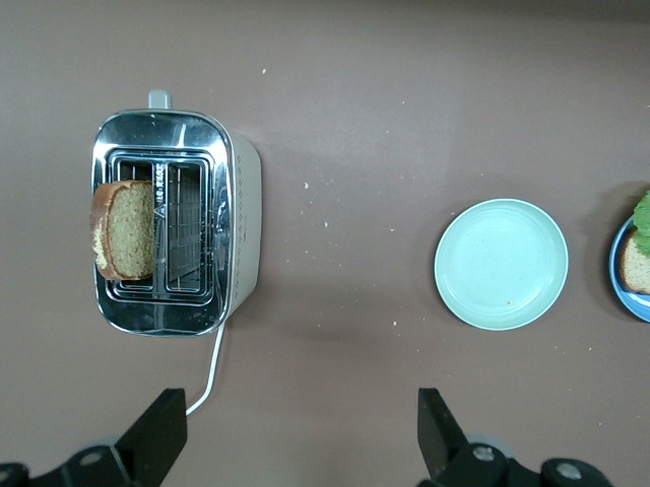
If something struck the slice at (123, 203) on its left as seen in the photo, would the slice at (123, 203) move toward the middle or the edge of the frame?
the middle
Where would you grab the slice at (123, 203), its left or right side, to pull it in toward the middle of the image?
right
